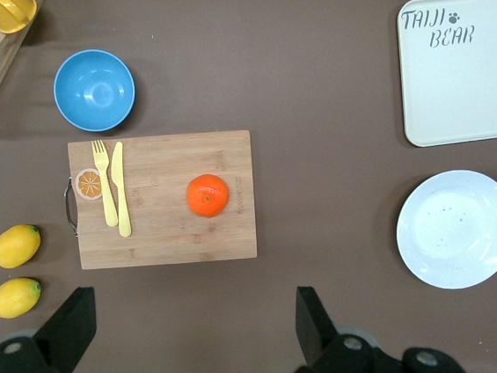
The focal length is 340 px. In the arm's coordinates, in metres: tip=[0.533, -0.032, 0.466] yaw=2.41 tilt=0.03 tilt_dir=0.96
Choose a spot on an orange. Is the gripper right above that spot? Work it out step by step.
Orange: pixel (208, 190)
Going straight down, the gripper lands at: (212, 169)
Error right in the image ≈ -0.005 m
Error up in the image ≈ -0.027 m
Image right, in the arm's axes = (cos(yaw), sin(yaw)) = (cos(2.41), sin(2.41)) = (-0.744, 0.668)
Image up, in the arm's axes = (-sin(yaw), cos(yaw)) = (-0.668, -0.744)
Move = error right × image right + error up × image up = -0.005 × (-0.744, 0.668) + (-0.027) × (-0.668, -0.744) = (0.022, 0.017) m
Goal = tip + move = (0.533, -0.032) + (0.022, 0.017) = (0.555, -0.015) m
Distance to move = √(0.022² + 0.017²) = 0.028 m
Lined up (within 0.02 m)? 0.028 ≥ 0.02, so no
